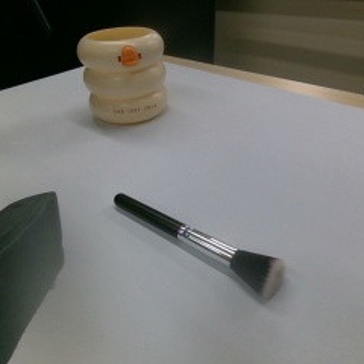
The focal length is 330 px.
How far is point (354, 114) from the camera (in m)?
0.40
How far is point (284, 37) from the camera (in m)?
1.48
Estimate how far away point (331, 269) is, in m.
0.21
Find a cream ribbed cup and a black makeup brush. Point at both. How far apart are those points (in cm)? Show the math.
Cream ribbed cup: at (123, 75), depth ≈ 37.0 cm
Black makeup brush: at (202, 245), depth ≈ 22.4 cm
Offset across the image ≈ 18.3 cm
Depth offset = 37.0 - 22.4 = 14.6 cm
Total distance = sqrt(offset across the image^2 + depth offset^2) = sqrt(18.3^2 + 14.6^2) = 23.4 cm
